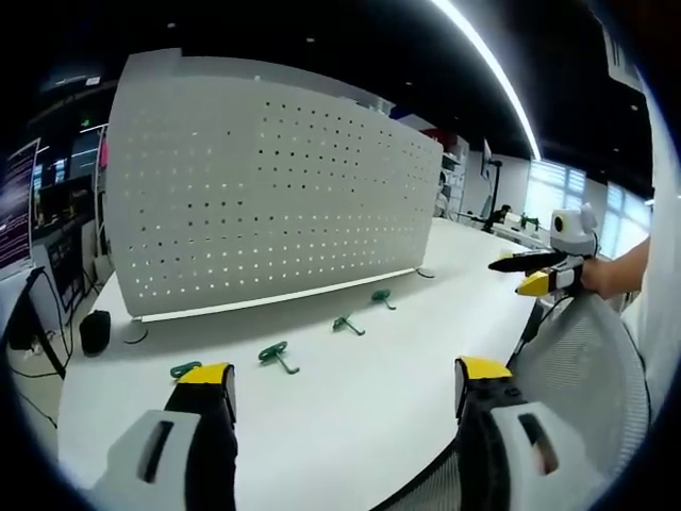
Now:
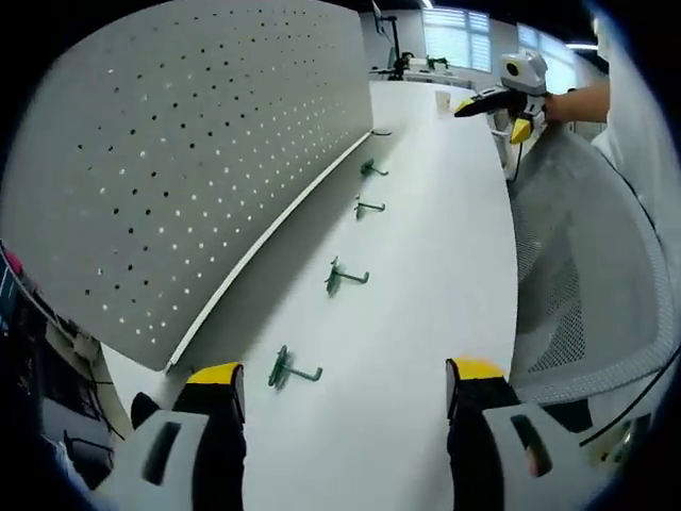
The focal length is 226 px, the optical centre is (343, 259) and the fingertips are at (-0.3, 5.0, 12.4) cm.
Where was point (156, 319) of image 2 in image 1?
[163, 286]
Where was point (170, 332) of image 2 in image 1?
[164, 301]
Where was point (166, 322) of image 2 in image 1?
[171, 292]
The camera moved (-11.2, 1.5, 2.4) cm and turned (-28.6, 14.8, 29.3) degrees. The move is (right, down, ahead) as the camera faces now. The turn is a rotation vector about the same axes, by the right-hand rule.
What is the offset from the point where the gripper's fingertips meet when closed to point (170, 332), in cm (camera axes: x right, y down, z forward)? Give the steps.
Match in image 1: (164, 301)
Lens distortion: too large to triangulate
Depth by eye: about 20.2 cm
Right of the camera: about -20.9 cm
Down from the camera: about 8.8 cm
Offset = (right, down, depth) - fingertips = (-20.9, 8.8, 20.2) - (-0.3, 5.0, 12.4) = (-20.6, 3.8, 7.8) cm
Is that point where the fingertips would close? no
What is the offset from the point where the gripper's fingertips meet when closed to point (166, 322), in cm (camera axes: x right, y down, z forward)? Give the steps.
Match in image 1: (171, 292)
Lens distortion: too large to triangulate
Depth by eye: about 19.5 cm
Right of the camera: about -20.7 cm
Down from the camera: about 7.2 cm
Offset = (right, down, depth) - fingertips = (-20.7, 7.2, 19.5) - (-0.3, 5.0, 12.4) = (-20.4, 2.2, 7.1) cm
Is that point where the fingertips would close? no
